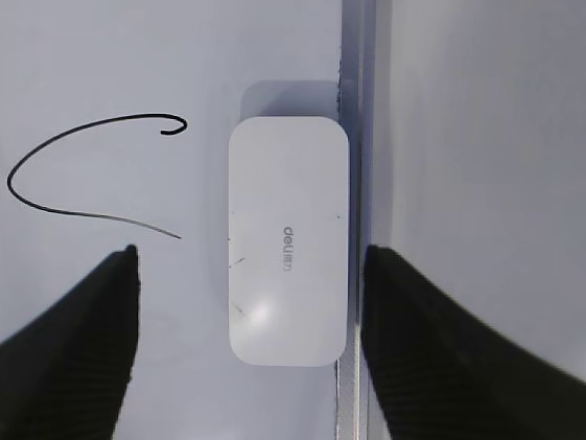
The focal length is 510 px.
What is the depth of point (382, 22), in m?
0.283
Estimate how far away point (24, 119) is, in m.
0.293
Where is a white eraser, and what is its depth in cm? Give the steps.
Position in the image: (287, 162)
Edges: (288, 117), (288, 365)
Span in pixels = 365 - 117 = 248 px
Physical span: about 13.0 cm
Distance from the camera = focal length * physical span / span in pixels = 510 * 13.0 / 248 = 26.7 cm
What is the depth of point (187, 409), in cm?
30.8
